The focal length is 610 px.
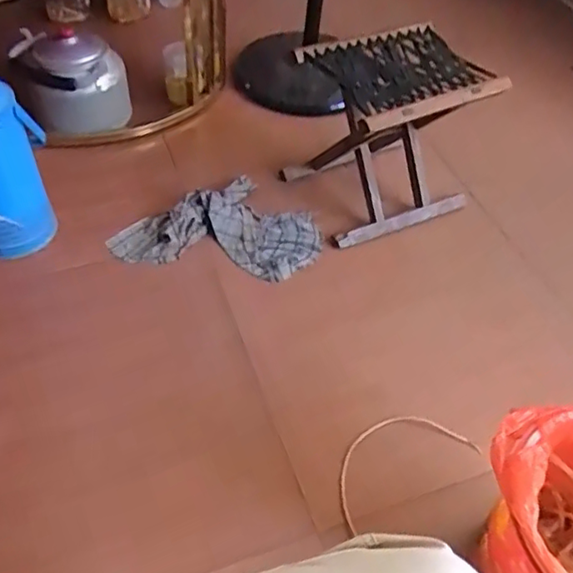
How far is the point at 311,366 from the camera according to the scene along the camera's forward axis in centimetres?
99.1

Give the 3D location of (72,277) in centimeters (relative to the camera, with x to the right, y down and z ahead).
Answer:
(-39.6, -1.6, 112.4)

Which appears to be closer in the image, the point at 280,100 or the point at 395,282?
the point at 395,282

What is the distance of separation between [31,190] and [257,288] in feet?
1.40

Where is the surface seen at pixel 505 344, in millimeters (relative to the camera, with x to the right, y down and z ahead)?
(376, 100, 1043)

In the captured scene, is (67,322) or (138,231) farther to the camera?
(138,231)

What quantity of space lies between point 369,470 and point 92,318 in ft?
1.79

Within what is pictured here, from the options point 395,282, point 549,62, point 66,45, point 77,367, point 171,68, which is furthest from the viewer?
point 549,62

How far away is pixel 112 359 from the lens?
1.03m

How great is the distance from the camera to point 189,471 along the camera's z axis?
84.7cm

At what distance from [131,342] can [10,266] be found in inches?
10.88

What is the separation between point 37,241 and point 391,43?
763mm

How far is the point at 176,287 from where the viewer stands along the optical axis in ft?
3.64

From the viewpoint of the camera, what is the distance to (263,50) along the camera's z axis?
157.6 centimetres

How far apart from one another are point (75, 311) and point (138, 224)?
22.3 centimetres

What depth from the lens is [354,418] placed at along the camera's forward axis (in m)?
0.95

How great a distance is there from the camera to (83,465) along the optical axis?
0.87 metres

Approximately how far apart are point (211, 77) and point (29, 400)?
0.91 m

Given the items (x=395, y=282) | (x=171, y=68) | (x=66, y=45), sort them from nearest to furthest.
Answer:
(x=395, y=282) < (x=66, y=45) < (x=171, y=68)

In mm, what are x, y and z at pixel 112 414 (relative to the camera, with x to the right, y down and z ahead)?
(-264, 193, 917)

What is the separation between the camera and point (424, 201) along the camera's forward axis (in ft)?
4.11

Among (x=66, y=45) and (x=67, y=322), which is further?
(x=66, y=45)

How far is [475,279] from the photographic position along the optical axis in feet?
3.77
